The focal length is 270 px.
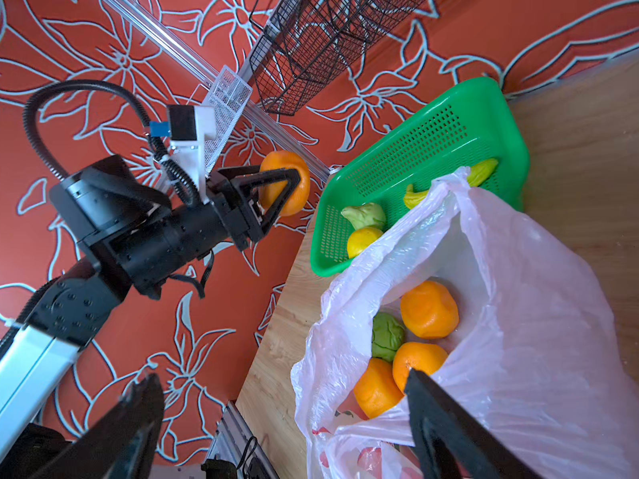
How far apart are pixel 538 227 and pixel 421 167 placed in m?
0.391

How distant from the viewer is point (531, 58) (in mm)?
470

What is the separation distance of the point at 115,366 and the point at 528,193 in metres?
0.855

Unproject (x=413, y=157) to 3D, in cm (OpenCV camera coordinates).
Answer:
(18.9, -16.1, 57.9)

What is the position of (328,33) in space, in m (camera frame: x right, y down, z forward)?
(0.014, -0.382, 0.525)

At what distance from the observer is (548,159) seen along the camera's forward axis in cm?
41.6

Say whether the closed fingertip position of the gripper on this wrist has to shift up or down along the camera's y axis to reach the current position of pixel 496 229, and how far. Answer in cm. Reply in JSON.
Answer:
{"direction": "up", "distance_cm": 5.5}

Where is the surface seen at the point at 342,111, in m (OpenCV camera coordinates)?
(0.055, -0.313, 0.701)

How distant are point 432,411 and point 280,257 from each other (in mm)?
787

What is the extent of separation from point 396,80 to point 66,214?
606 mm

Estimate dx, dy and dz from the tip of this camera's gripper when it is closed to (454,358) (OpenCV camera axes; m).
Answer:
(0.095, 0.020, 0.084)

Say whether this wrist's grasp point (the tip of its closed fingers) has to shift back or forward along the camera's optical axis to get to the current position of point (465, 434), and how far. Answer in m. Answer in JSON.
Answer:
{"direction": "back", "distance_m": 0.023}

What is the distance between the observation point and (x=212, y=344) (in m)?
0.716

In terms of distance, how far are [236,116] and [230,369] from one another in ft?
2.108

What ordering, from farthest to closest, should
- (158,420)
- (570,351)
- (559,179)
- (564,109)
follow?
(564,109) → (559,179) → (570,351) → (158,420)

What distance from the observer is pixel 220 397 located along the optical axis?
28.48 inches

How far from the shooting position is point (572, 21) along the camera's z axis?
41.6 centimetres

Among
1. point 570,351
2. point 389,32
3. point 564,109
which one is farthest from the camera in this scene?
point 389,32

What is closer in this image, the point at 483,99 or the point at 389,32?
the point at 483,99

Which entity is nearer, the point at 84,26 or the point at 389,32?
the point at 389,32

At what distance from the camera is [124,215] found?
0.776 ft

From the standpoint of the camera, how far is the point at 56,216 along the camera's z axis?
51.9 cm

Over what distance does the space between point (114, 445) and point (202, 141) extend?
0.784 ft

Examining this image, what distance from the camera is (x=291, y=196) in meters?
0.320

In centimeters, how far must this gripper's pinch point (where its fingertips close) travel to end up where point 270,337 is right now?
67.5

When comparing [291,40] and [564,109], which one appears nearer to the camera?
[564,109]

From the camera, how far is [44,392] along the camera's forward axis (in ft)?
0.788
